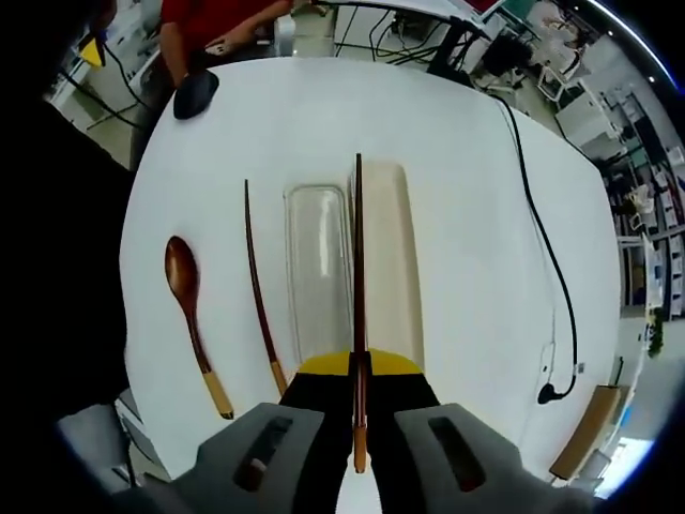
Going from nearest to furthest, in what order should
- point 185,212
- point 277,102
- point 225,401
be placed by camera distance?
1. point 225,401
2. point 185,212
3. point 277,102

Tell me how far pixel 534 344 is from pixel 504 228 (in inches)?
6.87

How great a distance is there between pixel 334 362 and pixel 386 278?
11.7 cm

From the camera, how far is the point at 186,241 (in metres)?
0.183

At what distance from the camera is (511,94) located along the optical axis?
1.408 metres

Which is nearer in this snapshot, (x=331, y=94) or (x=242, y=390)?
(x=242, y=390)

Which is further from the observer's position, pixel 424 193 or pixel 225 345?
pixel 424 193

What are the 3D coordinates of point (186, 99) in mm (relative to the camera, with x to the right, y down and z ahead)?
(-217, -199, 183)

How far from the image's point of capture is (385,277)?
19.9cm

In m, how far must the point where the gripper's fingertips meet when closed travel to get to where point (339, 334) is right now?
0.069

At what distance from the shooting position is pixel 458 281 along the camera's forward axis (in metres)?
0.219

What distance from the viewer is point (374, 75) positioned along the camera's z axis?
0.842 feet

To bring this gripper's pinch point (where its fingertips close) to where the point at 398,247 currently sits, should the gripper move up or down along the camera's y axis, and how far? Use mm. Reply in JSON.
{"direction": "up", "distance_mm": 59}

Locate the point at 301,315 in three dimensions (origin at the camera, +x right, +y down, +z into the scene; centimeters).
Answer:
(-4.5, 5.6, 18.9)

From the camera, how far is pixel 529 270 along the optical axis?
240 millimetres

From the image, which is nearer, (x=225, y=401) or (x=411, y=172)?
(x=225, y=401)

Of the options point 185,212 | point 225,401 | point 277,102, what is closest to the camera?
point 225,401

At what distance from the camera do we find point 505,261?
0.769 feet

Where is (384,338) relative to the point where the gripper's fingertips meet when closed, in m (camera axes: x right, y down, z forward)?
(0.017, 0.023, 0.063)

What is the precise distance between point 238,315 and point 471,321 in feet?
0.774

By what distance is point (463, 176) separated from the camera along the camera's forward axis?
245mm

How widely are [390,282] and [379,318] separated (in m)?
0.034

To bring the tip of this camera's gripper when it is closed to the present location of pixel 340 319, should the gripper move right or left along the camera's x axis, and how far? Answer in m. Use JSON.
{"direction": "left", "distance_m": 0.022}

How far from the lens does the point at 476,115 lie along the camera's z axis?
27.6 centimetres

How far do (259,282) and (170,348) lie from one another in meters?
0.131

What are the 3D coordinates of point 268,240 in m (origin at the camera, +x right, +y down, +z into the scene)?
(-0.078, -0.010, 0.197)

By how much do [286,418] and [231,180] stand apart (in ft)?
0.718
